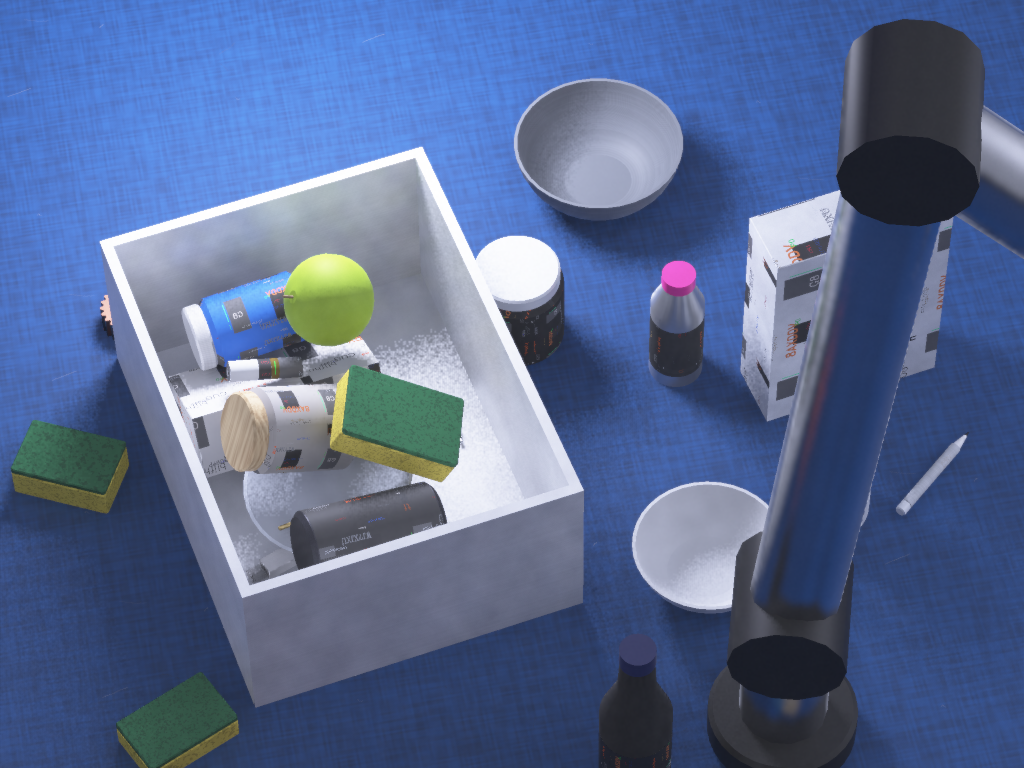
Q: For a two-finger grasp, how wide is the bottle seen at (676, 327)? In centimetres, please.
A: 5 centimeters
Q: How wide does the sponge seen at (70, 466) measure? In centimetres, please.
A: 7 centimeters
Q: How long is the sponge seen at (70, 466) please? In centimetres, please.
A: 10 centimeters
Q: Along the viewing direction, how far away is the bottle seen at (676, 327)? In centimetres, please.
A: 349 centimeters
